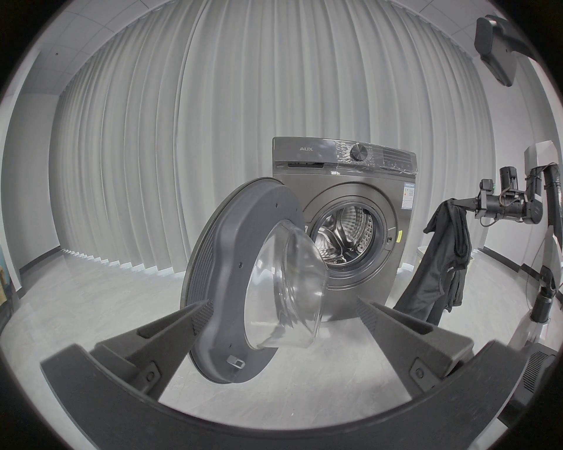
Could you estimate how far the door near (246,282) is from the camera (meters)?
about 0.203 meters
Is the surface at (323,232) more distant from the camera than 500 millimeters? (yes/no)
yes
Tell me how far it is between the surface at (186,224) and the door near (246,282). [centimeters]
about 96.2 centimeters
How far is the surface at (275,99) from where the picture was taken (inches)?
about 30.4 inches
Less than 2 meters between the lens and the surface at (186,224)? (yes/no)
yes
